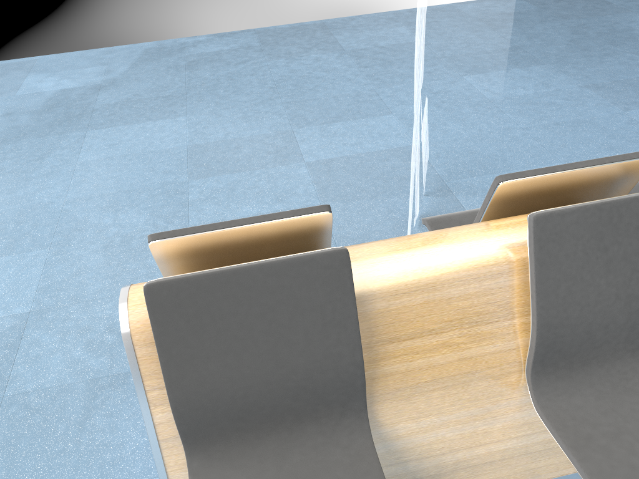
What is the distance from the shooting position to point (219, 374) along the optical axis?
1.35 metres

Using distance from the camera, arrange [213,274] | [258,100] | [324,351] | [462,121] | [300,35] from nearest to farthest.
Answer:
[213,274] < [324,351] < [462,121] < [258,100] < [300,35]

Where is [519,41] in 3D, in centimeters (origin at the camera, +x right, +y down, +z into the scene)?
(182, -180, 504)

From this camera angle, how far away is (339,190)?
3.22 m

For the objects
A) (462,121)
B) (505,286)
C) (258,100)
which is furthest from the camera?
(258,100)

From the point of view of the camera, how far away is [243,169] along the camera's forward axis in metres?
3.49

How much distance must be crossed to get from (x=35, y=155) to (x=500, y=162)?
3111mm

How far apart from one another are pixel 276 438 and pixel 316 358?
265 millimetres

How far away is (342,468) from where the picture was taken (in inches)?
56.1

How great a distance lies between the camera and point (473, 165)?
3.34 meters

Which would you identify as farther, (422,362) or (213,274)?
(422,362)

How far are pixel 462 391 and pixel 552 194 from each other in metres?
0.64

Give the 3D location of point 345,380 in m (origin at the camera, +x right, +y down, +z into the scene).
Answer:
(0.07, 0.36, 1.42)

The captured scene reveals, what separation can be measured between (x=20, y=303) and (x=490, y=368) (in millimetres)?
2169

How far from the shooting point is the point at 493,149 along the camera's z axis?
3.48 m

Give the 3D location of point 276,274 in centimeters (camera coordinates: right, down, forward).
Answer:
(-10, 8, 132)

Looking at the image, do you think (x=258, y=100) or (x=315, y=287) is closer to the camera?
(x=315, y=287)

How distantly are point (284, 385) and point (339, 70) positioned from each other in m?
3.85

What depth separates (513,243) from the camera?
1.49 meters

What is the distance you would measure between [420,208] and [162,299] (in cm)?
199

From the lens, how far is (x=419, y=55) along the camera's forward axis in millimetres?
2227

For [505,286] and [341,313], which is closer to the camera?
[341,313]

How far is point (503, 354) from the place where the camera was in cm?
156
